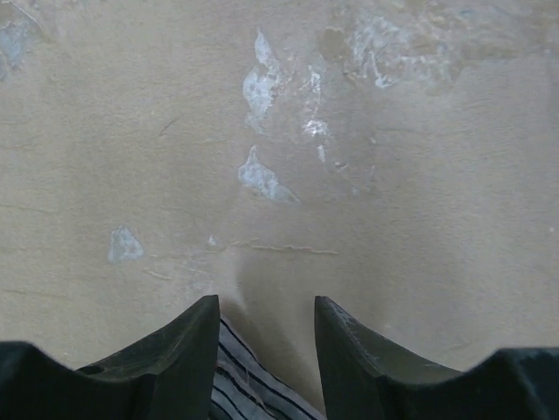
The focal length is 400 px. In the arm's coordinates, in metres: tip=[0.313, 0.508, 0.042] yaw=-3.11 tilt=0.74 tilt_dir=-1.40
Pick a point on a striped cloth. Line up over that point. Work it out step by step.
Striped cloth: pixel (252, 396)
Where the gripper would land: (272, 289)
Error right in the image ≈ -0.008 m
Error up in the image ≈ -0.044 m
Image right, in the arm's axes = (cos(yaw), sin(yaw)) = (cos(-3.11), sin(-3.11)) = (-1.000, -0.032)
Image up, in the arm's axes = (-sin(yaw), cos(yaw)) = (0.032, -1.000)
Move = error right × image right + error up × image up = -0.008 × (-1.000, -0.032) + (-0.044) × (0.032, -1.000) = (0.007, 0.044) m
New position = tip + move = (0.313, 0.508) + (0.007, 0.044) = (0.320, 0.552) m
Length of the move = √(0.007² + 0.044²) = 0.045 m
Lined up before moving (within 0.02 m)? 0.045 ≥ 0.02, so no
